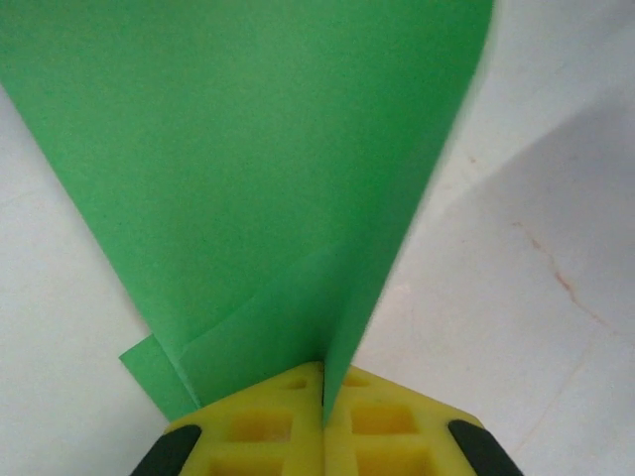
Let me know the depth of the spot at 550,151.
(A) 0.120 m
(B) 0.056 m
(A)
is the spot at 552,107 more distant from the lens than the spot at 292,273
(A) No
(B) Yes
(B)
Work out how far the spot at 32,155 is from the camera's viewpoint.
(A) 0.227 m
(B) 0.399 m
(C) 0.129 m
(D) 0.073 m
(D)
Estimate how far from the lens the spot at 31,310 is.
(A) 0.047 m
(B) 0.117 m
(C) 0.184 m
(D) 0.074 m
(D)
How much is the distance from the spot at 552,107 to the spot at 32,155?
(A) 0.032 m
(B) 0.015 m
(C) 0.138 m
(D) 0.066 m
(C)
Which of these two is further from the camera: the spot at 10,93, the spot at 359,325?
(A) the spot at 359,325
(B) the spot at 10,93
(A)
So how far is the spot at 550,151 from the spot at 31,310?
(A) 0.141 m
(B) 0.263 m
(A)
